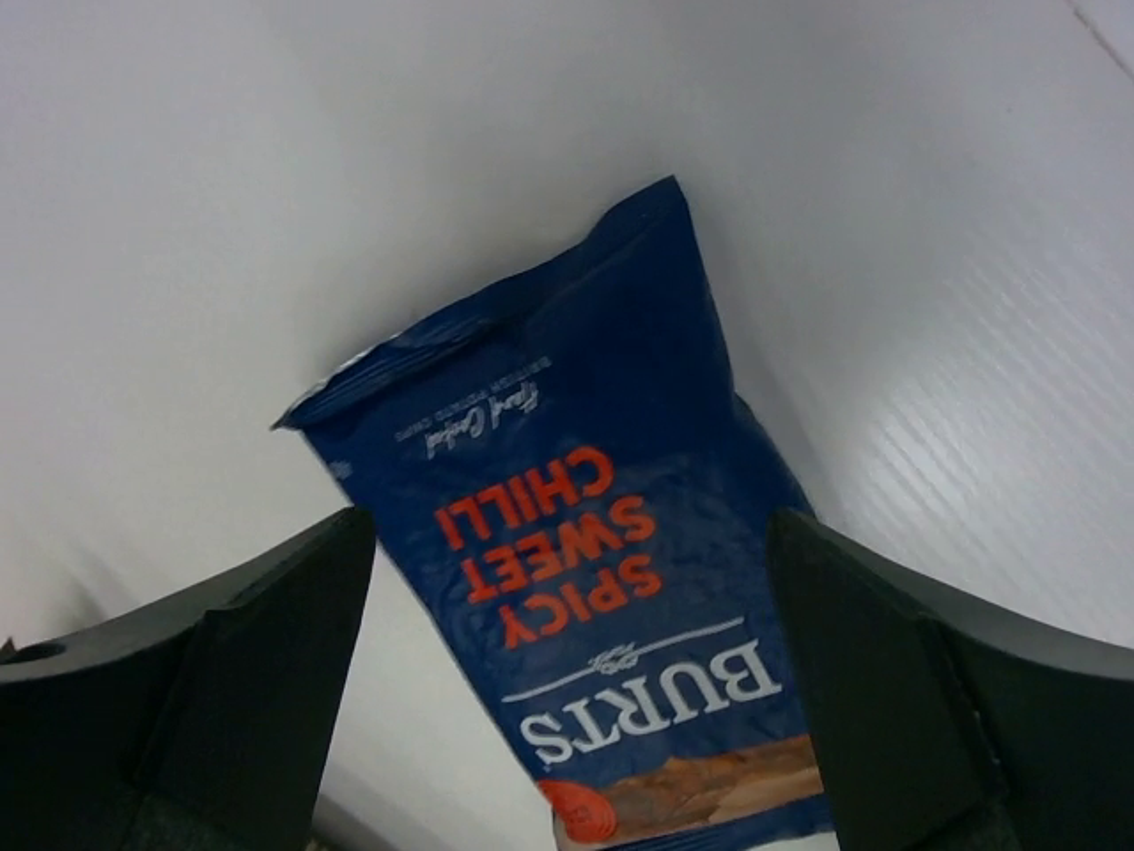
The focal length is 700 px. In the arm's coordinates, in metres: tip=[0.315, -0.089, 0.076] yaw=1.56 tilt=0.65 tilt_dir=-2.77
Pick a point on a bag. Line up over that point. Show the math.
Bag: pixel (560, 465)
Where the gripper would land: (601, 475)
Offset right in the image ≈ -0.010 m
Offset up in the image ≈ 0.002 m
Image right, in the arm's axes = (cos(yaw), sin(yaw)) = (cos(1.56), sin(1.56)) = (0.011, 1.000)
Image up, in the arm's axes = (-sin(yaw), cos(yaw)) = (-1.000, 0.011)
Move = offset right * image right + offset up * image up = -0.010 * (0.011, 1.000) + 0.002 * (-1.000, 0.011) = (-0.002, -0.010) m
Goal = tip + move = (0.315, -0.089) + (-0.002, -0.010) = (0.313, -0.099) m
Length of the move = sqrt((-0.002)^2 + (-0.010)^2) = 0.010 m
Already lined up (within 0.02 m)? 0.010 < 0.02, so yes
